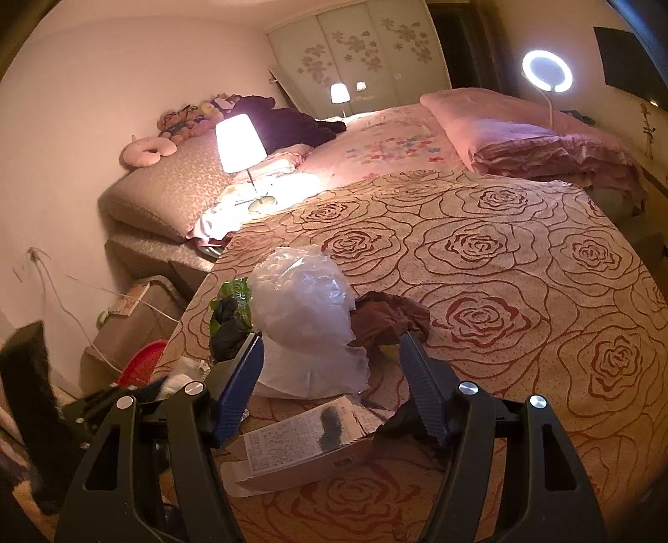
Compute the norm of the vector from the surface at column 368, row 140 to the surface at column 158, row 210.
41 in.
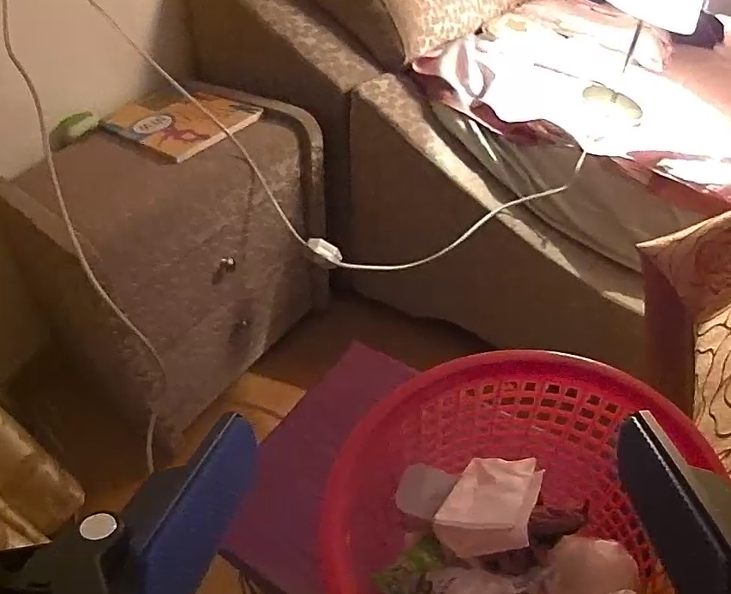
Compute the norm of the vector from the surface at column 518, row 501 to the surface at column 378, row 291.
31 in.
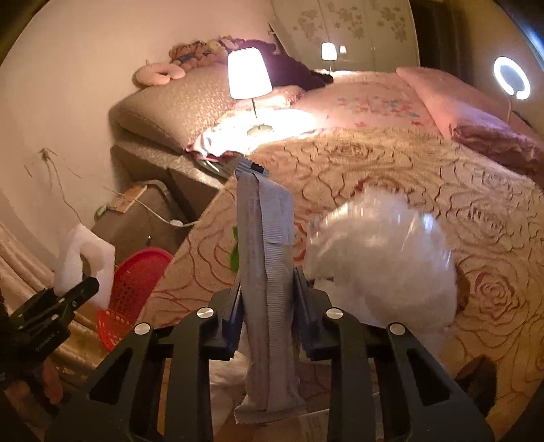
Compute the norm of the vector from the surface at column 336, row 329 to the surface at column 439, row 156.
13 in.
